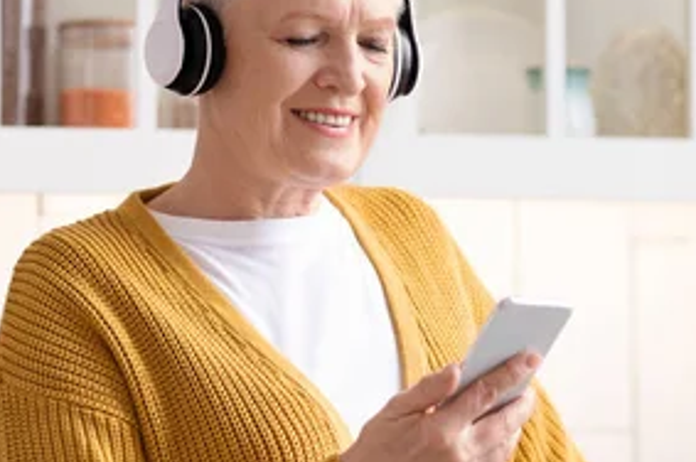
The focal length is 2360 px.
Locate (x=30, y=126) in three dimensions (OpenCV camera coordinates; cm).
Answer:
(-35, -11, 261)

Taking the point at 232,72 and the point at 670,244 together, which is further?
the point at 670,244

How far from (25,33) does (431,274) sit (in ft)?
2.92

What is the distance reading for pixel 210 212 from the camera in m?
1.82

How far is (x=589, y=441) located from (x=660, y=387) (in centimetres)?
12

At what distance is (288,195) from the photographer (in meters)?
1.82

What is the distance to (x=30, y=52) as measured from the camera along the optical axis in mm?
2626

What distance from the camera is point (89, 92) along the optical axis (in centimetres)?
264

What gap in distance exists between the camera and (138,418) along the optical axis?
170 centimetres

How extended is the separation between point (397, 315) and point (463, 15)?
0.94 metres

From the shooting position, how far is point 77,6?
2.64m

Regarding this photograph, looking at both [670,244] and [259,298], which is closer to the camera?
[259,298]

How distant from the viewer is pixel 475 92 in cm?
269

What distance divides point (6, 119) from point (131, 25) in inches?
6.9

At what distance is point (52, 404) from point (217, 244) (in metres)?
0.20

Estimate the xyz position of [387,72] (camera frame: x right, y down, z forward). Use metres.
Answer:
(0.03, -0.12, 1.78)

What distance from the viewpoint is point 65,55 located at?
8.65ft

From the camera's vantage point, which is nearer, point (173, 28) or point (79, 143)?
point (173, 28)

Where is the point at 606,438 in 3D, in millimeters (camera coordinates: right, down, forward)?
(326, 263, 2965)

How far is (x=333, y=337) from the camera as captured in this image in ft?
5.84

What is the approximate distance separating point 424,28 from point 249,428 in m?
1.07
